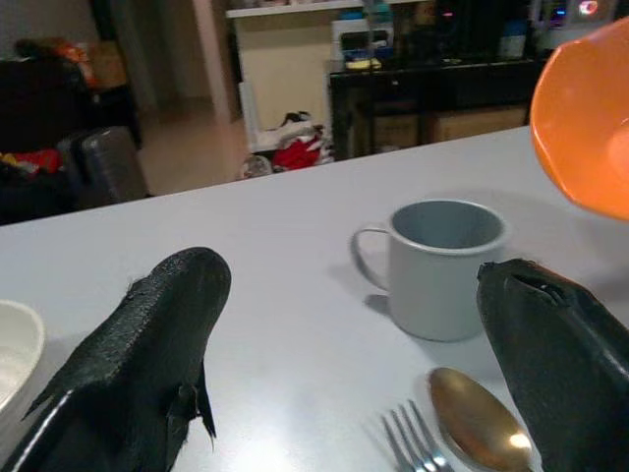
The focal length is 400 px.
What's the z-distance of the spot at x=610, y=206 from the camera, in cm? Roughly 24.5cm.
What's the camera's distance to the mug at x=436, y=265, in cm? Roughly 25.4cm.
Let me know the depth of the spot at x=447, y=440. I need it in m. Roughly 0.221m.
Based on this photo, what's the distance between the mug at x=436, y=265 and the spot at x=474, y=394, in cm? Roughly 7.7cm.
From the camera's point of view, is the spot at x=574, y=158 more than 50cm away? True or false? False.
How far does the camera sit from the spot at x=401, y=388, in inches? Roughly 10.1in.
